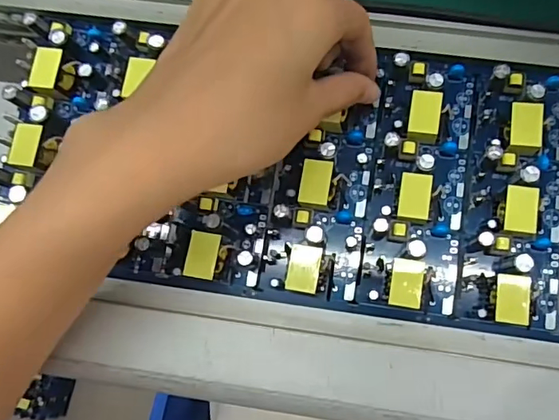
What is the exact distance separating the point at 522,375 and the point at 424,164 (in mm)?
106

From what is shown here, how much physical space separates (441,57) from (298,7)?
11.0 centimetres

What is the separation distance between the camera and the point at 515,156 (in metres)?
0.229

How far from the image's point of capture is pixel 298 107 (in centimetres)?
19.3

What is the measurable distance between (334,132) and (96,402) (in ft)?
2.921

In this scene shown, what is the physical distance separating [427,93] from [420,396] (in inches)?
5.60

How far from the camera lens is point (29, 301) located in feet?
0.586

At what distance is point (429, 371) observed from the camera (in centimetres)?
21.4

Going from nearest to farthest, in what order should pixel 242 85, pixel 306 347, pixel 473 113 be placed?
pixel 242 85
pixel 306 347
pixel 473 113

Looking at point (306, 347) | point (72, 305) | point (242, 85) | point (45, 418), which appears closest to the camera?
point (242, 85)

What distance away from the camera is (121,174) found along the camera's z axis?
0.529ft

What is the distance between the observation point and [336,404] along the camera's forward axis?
217mm

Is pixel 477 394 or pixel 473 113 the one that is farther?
pixel 473 113

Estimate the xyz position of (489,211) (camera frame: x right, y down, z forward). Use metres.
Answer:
(0.105, 0.000, 0.234)

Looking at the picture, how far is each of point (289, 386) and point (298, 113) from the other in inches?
4.75

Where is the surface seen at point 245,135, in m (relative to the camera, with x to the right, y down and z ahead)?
(-0.011, -0.027, 0.176)

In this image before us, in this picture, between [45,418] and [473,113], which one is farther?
[45,418]

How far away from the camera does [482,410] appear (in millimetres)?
208

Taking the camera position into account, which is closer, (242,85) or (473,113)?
(242,85)

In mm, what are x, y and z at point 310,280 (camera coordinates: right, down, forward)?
(15, 33, 225)

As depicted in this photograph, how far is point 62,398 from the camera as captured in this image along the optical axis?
0.894m

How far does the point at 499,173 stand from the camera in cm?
23.6

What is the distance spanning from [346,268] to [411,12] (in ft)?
0.457
